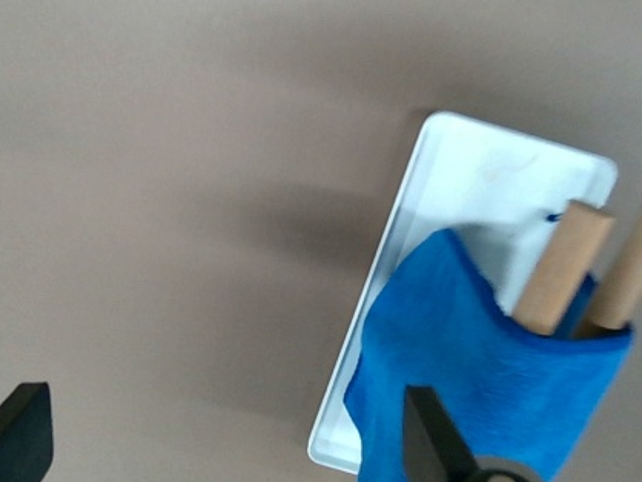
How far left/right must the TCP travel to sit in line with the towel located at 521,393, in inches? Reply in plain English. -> I need to move sideways to line up with the towel located at 521,393, and the move is 4.1 in to the right.
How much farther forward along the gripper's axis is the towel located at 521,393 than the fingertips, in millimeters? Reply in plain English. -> For the fingertips to be even with the towel located at 521,393, the arm must advance 51 mm.
